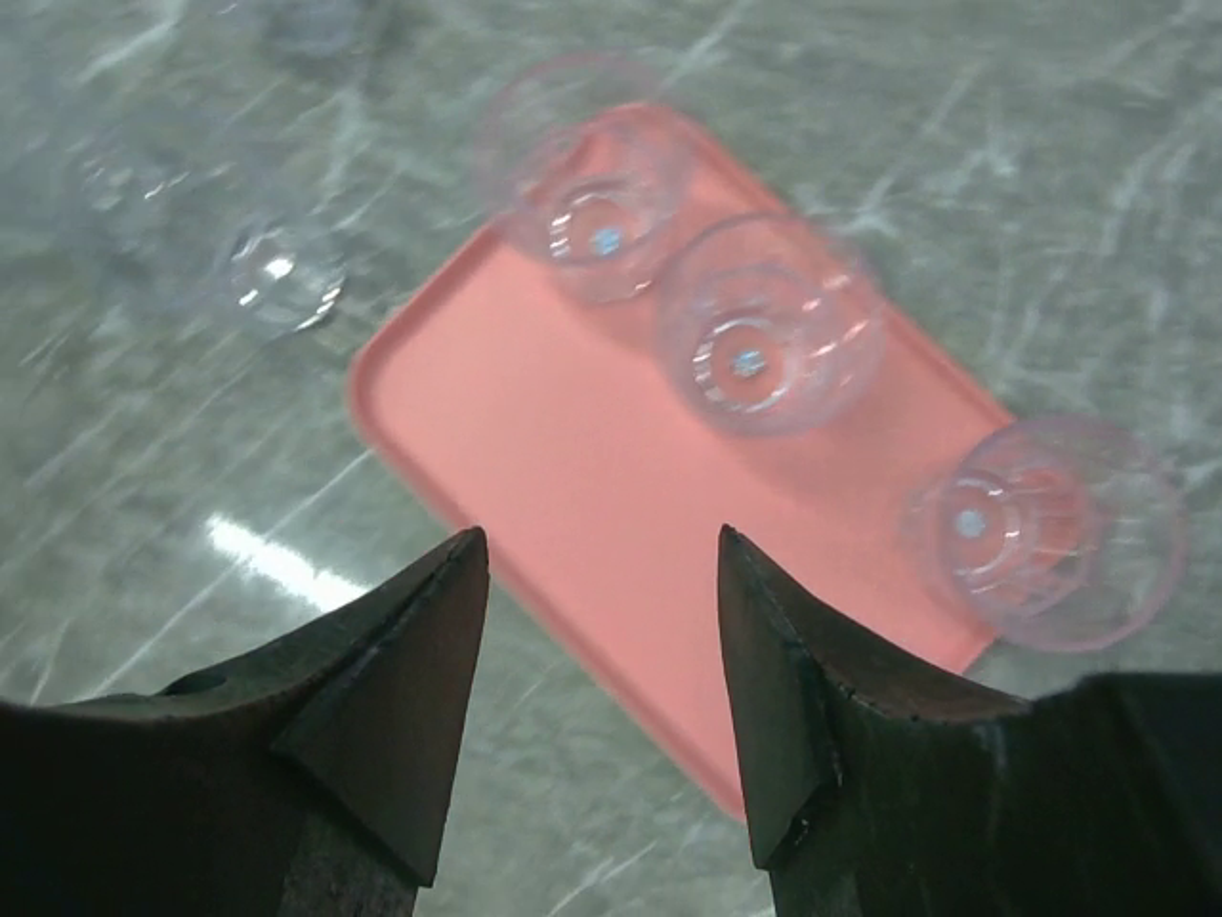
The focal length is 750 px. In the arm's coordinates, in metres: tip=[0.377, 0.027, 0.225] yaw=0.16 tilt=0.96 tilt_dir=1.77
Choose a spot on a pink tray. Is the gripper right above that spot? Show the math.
Pink tray: at (520, 402)
Where the gripper would land: (645, 531)
Offset right in the image ≈ -0.062 m
Offset up in the image ≈ 0.063 m
Image right, in the arm's axes = (cos(yaw), sin(yaw)) = (cos(0.16), sin(0.16)) = (0.987, 0.159)
Image up, in the arm's axes = (-sin(yaw), cos(yaw)) = (-0.159, 0.987)
Move = offset right × image right + offset up × image up = -0.062 × (0.987, 0.159) + 0.063 × (-0.159, 0.987) = (-0.071, 0.052) m
New position = tip + move = (0.377, 0.027) + (-0.071, 0.052) = (0.306, 0.079) m
Length of the move = √((-0.071)² + 0.052²) = 0.088 m
Lined up (within 0.02 m)? 0.088 ≥ 0.02, so no
